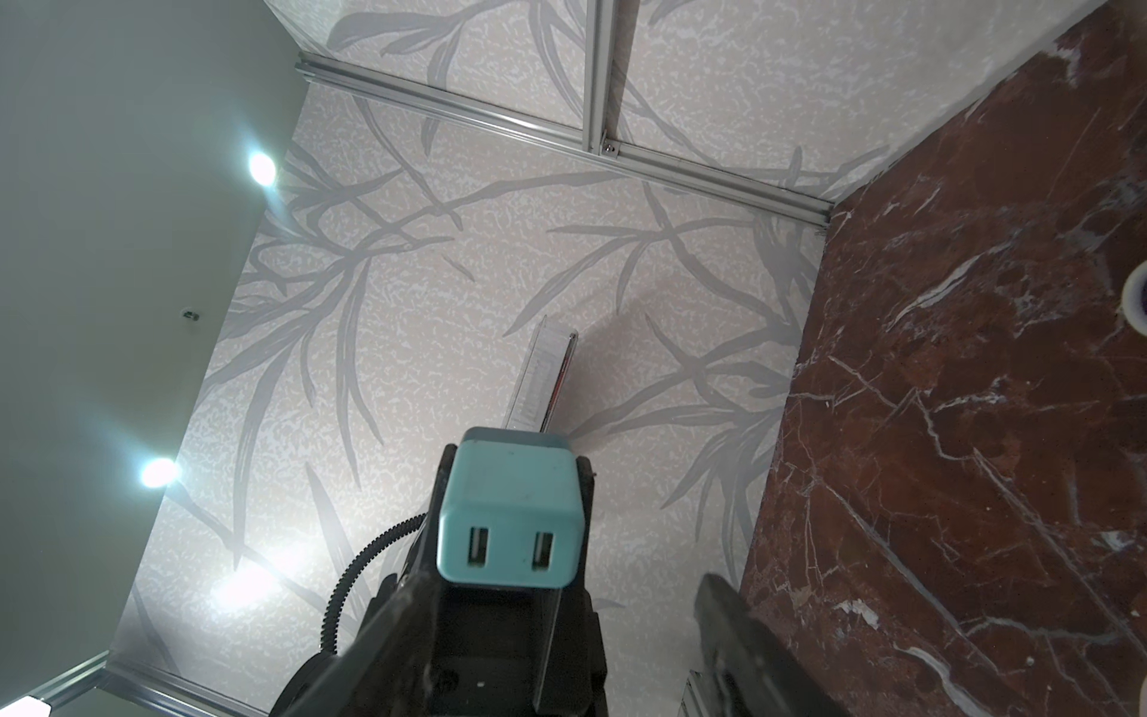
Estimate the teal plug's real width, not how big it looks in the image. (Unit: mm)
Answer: 38
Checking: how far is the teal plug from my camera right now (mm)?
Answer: 109
